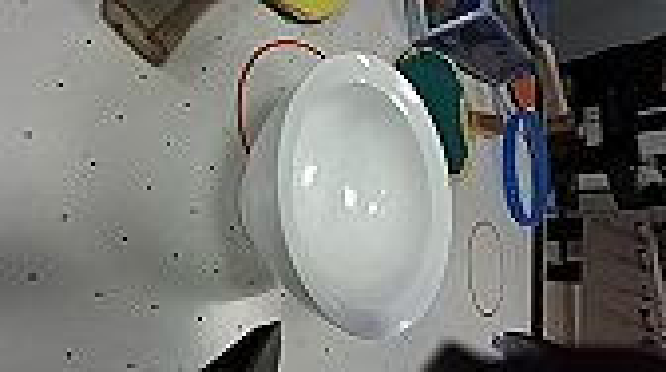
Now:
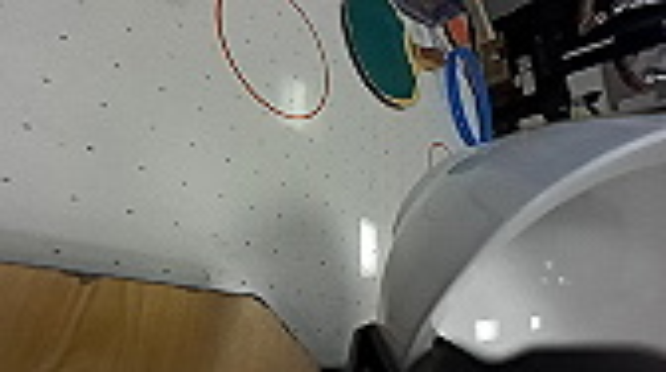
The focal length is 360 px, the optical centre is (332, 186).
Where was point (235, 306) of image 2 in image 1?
out of view
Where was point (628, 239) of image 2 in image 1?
out of view
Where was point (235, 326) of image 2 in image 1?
out of view
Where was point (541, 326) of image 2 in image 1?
out of view
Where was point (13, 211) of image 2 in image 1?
out of view
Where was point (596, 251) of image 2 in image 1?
out of view
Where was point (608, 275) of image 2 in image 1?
out of view
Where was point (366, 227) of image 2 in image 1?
hidden
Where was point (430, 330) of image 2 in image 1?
on the gripper
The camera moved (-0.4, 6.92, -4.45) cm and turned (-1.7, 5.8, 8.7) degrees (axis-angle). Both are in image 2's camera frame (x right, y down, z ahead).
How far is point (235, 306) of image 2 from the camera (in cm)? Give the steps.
Match in image 1: out of view, so can't triangulate
Depth ≈ 20.4 cm
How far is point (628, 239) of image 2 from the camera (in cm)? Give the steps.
Match in image 1: out of view, so can't triangulate
Depth ≈ 14.5 cm
